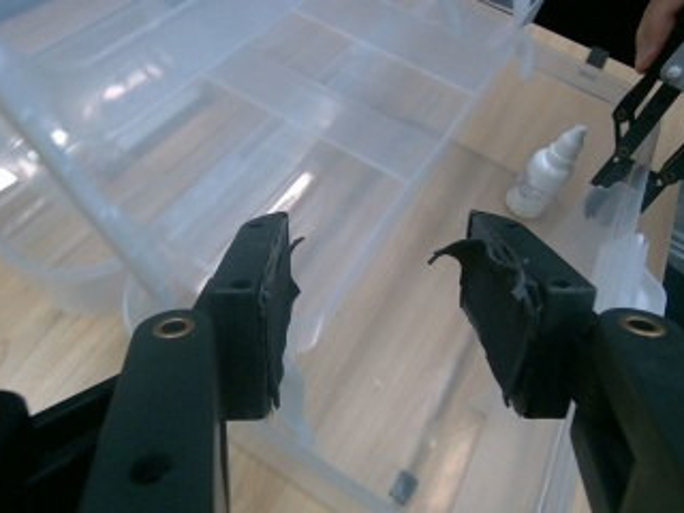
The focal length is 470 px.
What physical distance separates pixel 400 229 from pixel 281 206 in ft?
0.301

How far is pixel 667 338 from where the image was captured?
69 mm

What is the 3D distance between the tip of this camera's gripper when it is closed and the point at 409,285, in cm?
21.7

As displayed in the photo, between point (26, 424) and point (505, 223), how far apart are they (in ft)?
0.305

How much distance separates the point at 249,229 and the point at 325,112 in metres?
0.331

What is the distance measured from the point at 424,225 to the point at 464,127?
0.428 feet

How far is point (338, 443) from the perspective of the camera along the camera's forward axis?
10.37 inches

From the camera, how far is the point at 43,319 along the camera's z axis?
277 millimetres

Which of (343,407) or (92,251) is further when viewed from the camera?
(92,251)

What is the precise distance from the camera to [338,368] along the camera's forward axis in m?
0.287

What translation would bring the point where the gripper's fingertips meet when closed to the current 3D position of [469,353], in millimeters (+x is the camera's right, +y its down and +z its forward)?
(74, 57, 192)

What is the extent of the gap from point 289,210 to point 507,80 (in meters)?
0.293

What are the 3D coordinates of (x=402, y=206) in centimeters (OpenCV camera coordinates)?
(4.8, -4.0, 36.5)

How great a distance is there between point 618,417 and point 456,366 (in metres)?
0.244

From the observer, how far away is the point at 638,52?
25.5cm

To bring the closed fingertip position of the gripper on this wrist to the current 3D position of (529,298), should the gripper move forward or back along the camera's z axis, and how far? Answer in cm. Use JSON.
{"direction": "back", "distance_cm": 3.3}

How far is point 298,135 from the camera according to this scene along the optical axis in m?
0.389

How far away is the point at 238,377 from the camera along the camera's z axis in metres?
0.083

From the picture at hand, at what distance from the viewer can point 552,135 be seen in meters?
0.443

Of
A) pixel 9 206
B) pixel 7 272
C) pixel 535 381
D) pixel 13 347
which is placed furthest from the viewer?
pixel 9 206

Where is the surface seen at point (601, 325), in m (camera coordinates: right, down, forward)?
(0.041, 0.011, 0.072)

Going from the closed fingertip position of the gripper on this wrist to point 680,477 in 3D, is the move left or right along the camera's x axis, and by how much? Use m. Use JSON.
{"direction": "right", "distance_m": 0.026}

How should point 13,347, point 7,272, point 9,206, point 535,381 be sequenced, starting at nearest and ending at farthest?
point 535,381
point 13,347
point 7,272
point 9,206

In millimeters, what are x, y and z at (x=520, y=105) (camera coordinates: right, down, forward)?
(179, -151, 461)

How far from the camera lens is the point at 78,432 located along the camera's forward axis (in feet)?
0.222

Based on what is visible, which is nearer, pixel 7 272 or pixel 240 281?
pixel 240 281
